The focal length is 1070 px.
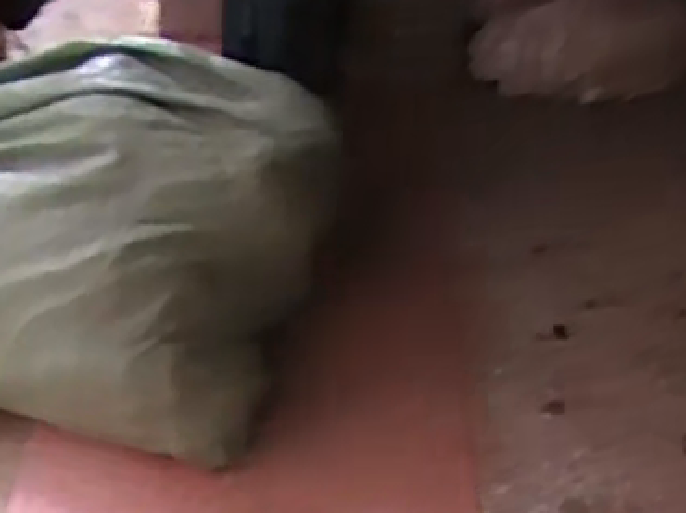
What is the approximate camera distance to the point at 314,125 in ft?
4.092

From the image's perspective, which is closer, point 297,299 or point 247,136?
point 247,136

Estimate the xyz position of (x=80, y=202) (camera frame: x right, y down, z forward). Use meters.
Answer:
(-0.280, -0.057, 1.119)

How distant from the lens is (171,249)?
3.681 ft

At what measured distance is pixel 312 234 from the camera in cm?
129.8

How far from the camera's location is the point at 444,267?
1492 mm

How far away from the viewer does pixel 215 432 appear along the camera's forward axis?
46.39 inches

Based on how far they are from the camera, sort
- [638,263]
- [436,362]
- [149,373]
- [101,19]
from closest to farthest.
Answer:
1. [149,373]
2. [436,362]
3. [638,263]
4. [101,19]

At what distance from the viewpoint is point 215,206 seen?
45.44 inches

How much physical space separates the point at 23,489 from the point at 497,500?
0.521 metres

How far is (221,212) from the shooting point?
116.2 centimetres

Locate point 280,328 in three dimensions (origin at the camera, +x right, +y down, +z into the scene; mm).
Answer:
(-77, 89, 1312)

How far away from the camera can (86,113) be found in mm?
1186

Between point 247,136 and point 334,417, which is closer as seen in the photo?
point 247,136

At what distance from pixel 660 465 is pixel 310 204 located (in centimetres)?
50.7

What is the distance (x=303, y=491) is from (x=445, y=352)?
351 millimetres

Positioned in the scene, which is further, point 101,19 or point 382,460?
point 101,19

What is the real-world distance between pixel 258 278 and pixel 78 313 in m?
0.238

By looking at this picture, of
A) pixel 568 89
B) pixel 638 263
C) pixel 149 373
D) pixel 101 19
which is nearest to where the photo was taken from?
pixel 149 373

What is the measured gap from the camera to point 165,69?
48.12 inches

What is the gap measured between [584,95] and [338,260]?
2.825ft

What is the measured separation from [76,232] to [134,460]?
268 millimetres

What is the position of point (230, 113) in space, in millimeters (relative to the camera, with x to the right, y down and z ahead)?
(-127, -162, 1202)
